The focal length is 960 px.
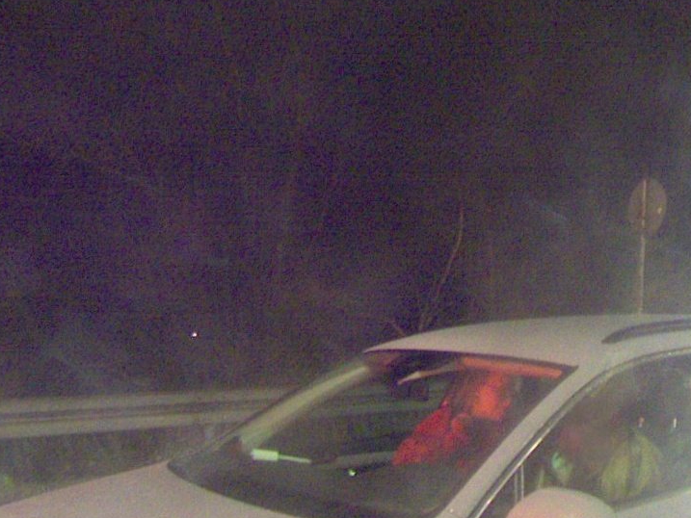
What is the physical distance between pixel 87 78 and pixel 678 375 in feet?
45.1

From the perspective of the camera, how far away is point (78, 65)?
563 inches

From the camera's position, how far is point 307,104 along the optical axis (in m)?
17.4

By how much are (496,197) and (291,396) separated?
1314 cm

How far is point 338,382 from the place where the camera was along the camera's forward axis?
12.0 feet

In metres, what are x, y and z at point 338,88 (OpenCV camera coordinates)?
(-0.05, -2.87, 17.15)

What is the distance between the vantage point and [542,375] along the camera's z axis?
292 centimetres

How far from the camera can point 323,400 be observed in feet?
11.8

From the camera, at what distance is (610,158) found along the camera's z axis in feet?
75.2

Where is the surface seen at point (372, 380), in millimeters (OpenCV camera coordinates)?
(106, 419, 3410)

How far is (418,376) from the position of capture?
3124mm

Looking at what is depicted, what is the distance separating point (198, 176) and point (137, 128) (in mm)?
3665

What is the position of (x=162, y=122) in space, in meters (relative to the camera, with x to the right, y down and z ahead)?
(-3.06, -2.25, 17.44)

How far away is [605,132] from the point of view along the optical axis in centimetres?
2326

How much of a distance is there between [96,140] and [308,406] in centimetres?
1360

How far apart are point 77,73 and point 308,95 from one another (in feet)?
13.5

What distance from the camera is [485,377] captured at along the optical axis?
2.98 metres
